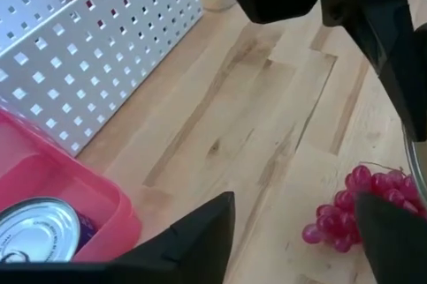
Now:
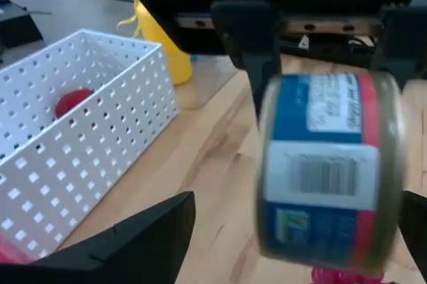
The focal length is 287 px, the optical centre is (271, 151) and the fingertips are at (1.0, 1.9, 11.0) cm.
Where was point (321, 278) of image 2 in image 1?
[355, 184]
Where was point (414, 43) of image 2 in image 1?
out of view
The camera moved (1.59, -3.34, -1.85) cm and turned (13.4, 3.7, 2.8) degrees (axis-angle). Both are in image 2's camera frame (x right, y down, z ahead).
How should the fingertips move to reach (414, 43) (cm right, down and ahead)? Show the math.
Match in image 1: out of view, so can't triangulate
Depth ≈ 12.3 cm
Right of the camera = (x - centre x) · depth / focal length = (414 - 271) · 12.3 / 287 = 6.1 cm
Down from the camera = (y - centre y) · depth / focal length = (43 - 151) · 12.3 / 287 = -4.6 cm
Offset = (right, down, depth) - fingertips = (6.1, -4.6, 12.3) - (1.0, 1.9, 11.0) = (5.1, -6.5, 1.3) cm
Between the fingers? no
